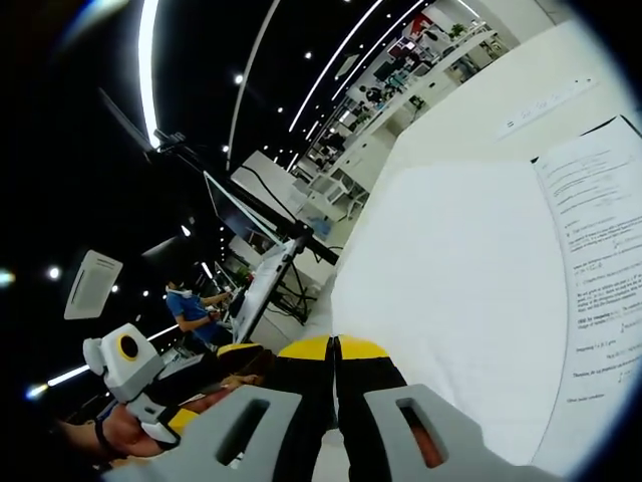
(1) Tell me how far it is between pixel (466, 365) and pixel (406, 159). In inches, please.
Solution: 23.7
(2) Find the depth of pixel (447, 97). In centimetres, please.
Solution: 60.2
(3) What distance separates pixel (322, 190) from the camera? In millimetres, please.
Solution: 3291
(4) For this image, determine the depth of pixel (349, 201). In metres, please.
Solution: 3.327
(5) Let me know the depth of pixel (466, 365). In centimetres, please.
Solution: 12.2
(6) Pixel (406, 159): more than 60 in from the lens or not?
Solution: No
